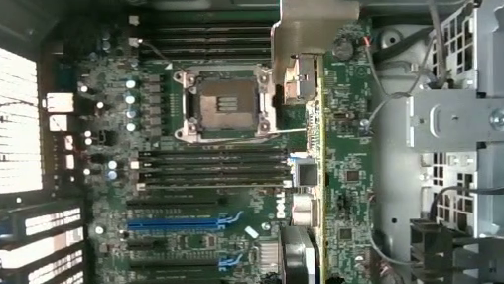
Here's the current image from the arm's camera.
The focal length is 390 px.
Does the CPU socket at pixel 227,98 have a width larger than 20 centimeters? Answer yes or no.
no

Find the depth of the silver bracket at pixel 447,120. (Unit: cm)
The silver bracket at pixel 447,120 is at a depth of 30.9 centimeters.

